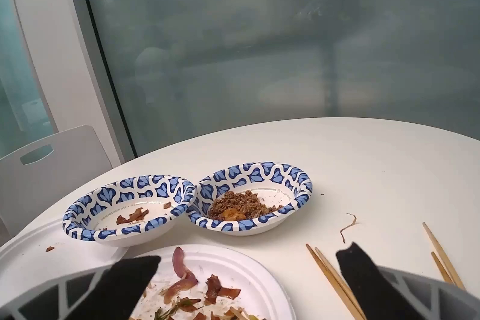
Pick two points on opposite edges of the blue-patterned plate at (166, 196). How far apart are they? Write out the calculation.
True span: about 17.6 cm
Edges: (64, 231), (195, 192)
Span in pixels = sqrt((195 - 64)^2 + (231 - 192)^2) = 137 px
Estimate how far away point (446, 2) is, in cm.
58.6
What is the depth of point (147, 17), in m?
0.99
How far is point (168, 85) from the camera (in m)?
1.10
